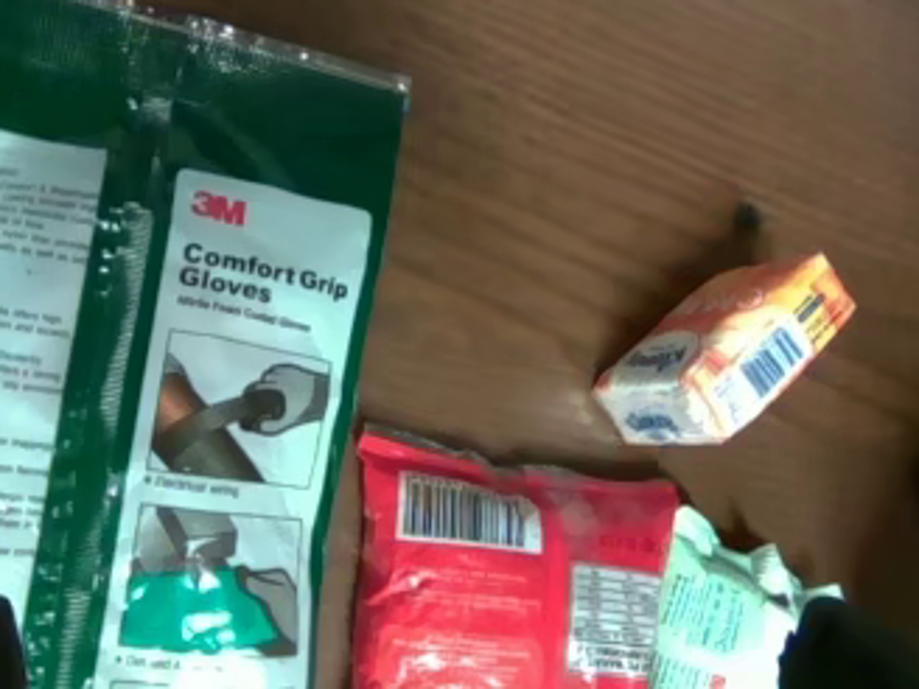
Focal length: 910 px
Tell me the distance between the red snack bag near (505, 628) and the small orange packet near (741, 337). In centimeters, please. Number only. 11.4
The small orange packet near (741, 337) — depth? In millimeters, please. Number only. 281
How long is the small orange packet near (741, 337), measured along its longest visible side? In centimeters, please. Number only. 8.7
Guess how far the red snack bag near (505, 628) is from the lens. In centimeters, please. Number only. 26.0
